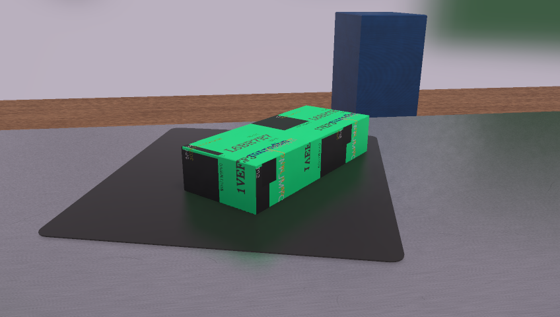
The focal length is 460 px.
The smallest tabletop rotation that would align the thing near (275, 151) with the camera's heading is 36 deg.
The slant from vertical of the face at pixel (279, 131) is 90 deg.
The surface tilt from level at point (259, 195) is 90 deg.
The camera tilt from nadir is 71 deg.
